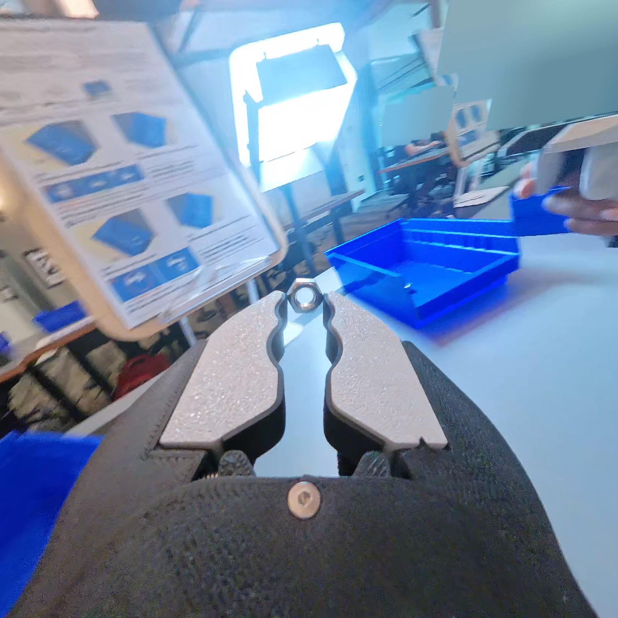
Prompt: What's the range from the camera to the surface at (552, 305)?
Response: 38.8 cm.

Prompt: Compare the depth of the blue bin near (427, 270) and the surface at (476, 395); which is closer to the camera?
Response: The surface at (476, 395).

Prompt: Is the silver hex nut near (314, 300) in excess of 34 cm from the lens?
Response: Nope.

Prompt: Distance of the silver hex nut near (314, 300) relative to the blue bin near (427, 270)?
Response: 54.8 cm.

Prompt: what is distance of the surface at (613, 250) to the camera
Response: 45.5 cm.

